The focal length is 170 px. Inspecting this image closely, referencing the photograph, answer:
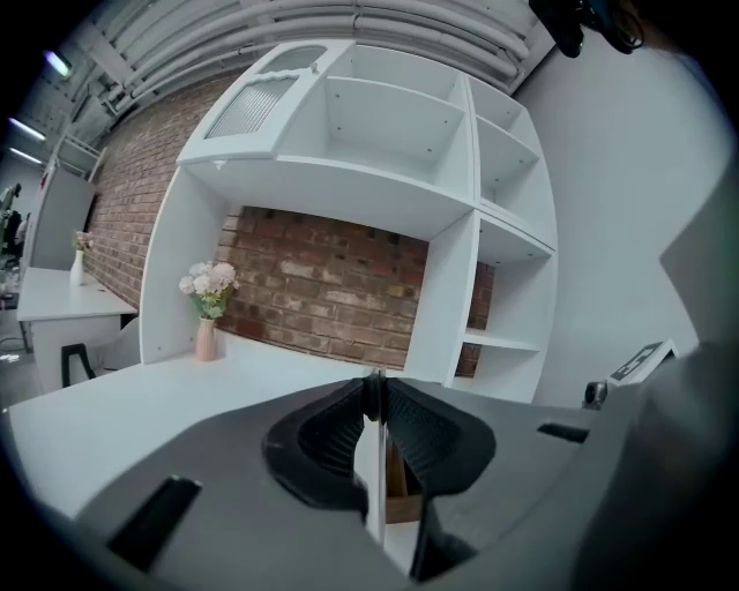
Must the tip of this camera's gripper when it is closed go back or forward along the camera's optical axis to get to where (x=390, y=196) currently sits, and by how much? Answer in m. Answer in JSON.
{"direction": "forward", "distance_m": 0.231}

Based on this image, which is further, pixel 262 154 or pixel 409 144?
pixel 409 144

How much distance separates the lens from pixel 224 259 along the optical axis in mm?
542

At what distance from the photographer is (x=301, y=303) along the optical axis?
568mm

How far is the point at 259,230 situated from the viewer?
554mm

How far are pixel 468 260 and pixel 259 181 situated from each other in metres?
0.51

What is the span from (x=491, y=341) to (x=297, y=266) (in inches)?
23.28

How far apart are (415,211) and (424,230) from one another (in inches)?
3.88

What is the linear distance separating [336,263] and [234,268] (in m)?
0.39

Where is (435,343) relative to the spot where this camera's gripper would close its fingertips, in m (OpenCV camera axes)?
(0.136, 0.056, 0.258)

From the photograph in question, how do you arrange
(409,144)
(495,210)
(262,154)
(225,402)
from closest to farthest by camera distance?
(262,154) → (495,210) → (225,402) → (409,144)

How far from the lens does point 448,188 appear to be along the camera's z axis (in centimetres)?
38.7

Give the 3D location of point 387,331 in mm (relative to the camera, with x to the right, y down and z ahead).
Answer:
(57, 131, 595)

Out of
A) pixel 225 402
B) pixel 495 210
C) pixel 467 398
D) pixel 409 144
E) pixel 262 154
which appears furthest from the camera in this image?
pixel 409 144

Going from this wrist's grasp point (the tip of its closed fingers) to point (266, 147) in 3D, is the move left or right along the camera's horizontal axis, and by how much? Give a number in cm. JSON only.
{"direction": "left", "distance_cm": 20.5}

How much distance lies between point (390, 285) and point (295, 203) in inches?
15.72

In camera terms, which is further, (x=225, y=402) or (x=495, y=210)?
(x=225, y=402)

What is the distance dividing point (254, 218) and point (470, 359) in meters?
1.00

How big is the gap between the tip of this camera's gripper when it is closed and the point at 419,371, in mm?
350

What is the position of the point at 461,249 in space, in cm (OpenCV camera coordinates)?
(19.0, -9.4, 33.7)

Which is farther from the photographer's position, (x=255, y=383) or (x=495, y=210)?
(x=255, y=383)

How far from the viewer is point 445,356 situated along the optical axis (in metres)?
0.32

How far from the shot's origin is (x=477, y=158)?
11.96 inches

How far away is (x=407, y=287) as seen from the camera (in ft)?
1.98

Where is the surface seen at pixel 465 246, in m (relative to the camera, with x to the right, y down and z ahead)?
(0.192, -0.097, 0.321)

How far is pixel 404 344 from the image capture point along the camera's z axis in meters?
0.60

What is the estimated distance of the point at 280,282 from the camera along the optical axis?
1.844 ft
